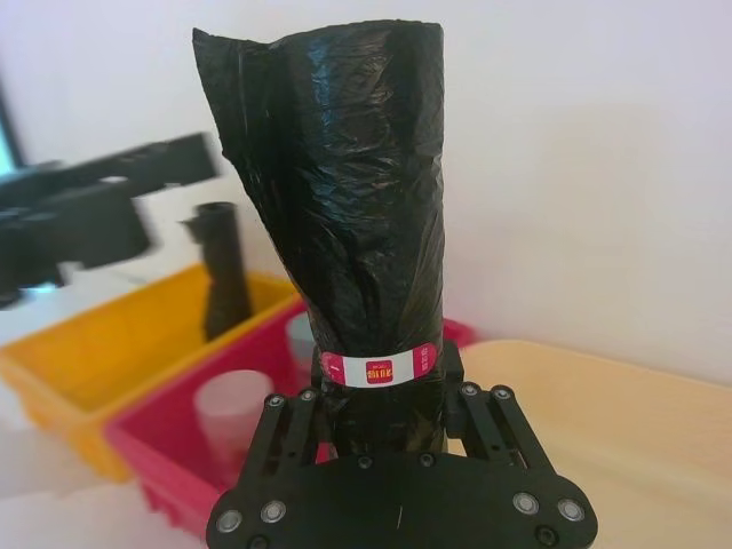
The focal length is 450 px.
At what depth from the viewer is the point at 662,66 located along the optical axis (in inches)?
10.26

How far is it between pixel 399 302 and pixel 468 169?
25.1 cm

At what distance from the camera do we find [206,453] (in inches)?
14.03

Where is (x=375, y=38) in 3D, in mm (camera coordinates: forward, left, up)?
(88, -2, 47)

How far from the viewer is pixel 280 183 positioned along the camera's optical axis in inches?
4.12

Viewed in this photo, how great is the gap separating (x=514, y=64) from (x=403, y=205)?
0.814ft

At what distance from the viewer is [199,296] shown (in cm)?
55.2

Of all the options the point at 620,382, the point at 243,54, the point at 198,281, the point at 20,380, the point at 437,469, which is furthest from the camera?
the point at 198,281

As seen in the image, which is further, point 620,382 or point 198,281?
point 198,281

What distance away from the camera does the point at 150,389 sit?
33.2 cm

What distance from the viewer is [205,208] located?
1.440ft

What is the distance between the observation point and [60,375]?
441mm

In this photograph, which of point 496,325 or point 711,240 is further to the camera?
point 496,325

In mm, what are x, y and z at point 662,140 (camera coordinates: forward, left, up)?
(274, -184, 83)

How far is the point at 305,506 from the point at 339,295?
0.168 ft

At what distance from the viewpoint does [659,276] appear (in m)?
0.305

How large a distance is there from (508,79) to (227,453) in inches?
12.35

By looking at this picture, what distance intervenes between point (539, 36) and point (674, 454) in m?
0.301

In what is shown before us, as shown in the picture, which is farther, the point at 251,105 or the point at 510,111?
the point at 510,111

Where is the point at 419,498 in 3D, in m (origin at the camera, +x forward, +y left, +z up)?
(0.104, -0.013, -0.052)

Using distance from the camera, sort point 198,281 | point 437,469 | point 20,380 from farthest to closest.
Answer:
point 198,281 → point 20,380 → point 437,469

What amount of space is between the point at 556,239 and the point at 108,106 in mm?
566

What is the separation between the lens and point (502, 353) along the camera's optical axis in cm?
35.4
